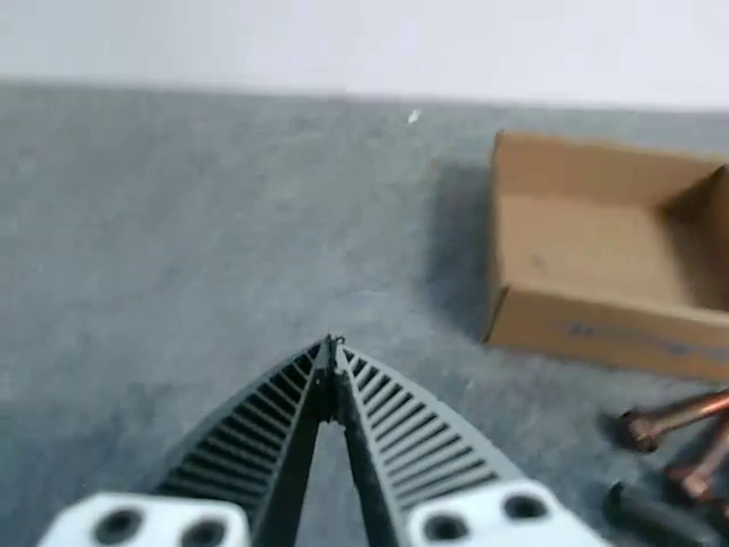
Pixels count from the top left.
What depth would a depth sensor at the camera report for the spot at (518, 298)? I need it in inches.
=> Approx. 9.8 in
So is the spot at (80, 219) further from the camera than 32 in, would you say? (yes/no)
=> No
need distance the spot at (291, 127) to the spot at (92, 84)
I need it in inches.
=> Approx. 7.4 in
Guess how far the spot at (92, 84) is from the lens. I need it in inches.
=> Approx. 18.1 in
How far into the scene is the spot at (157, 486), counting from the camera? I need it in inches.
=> Approx. 3.2 in
